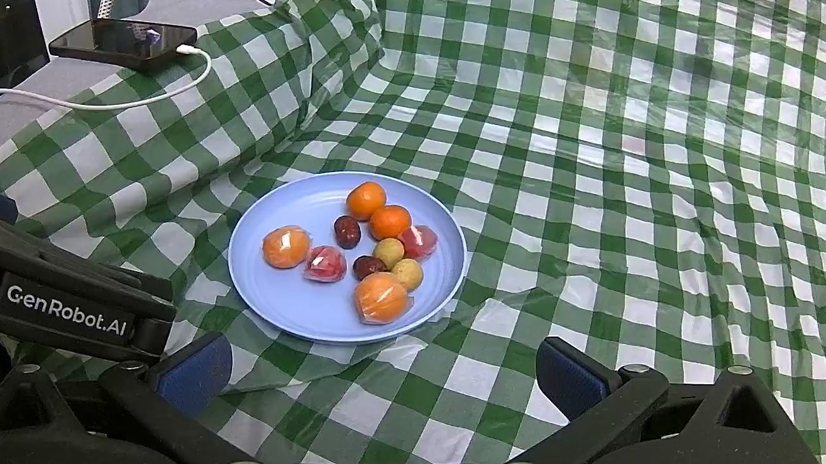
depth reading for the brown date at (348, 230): 41.0 cm
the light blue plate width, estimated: 19.7 cm
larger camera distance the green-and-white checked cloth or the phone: The green-and-white checked cloth
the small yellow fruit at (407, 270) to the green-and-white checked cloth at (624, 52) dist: 45.4 cm
